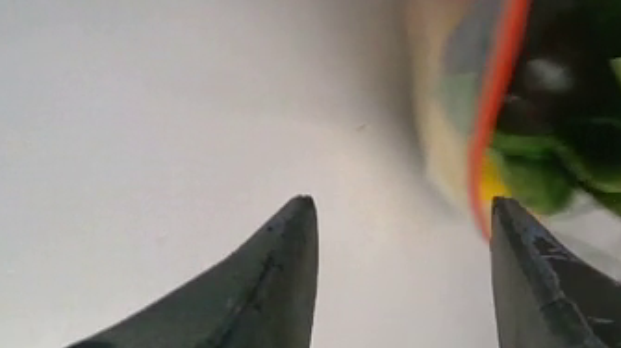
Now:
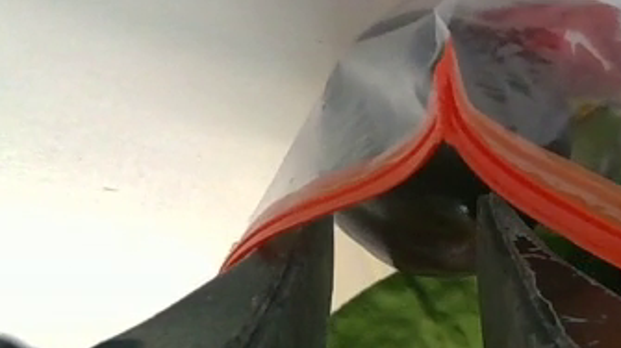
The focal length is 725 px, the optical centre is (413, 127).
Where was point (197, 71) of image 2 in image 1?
[257, 98]
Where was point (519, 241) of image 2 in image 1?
on the gripper
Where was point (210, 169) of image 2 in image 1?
[284, 162]
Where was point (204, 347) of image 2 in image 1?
on the gripper
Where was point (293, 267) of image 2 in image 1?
on the gripper
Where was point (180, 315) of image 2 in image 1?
on the gripper
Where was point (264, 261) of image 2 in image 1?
on the gripper
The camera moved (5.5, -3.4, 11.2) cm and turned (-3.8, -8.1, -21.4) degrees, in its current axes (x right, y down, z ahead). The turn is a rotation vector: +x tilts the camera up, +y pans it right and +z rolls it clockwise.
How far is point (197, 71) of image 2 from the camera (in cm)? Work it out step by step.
In image 1: (257, 98)
Lens distortion: small
With the camera's turn undone = (257, 98) rotated by (3.8, 8.1, 21.4) degrees = (389, 16)
Shift in x = 389 − 197 = 192 px
Pixels from centre = 389 − 413 = -24 px
Depth = (focal length × move right − pixels from centre × move ahead) / shift = (725 × 5.5 − (-24) × 11.2) / 192 = (3987.5 − (-268.8)) / 192 = 4256.3 / 192 = 22.2 cm
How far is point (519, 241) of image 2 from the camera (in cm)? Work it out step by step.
In image 1: it moves with the camera, so can't triangulate
Depth by eye ≈ 11.8 cm
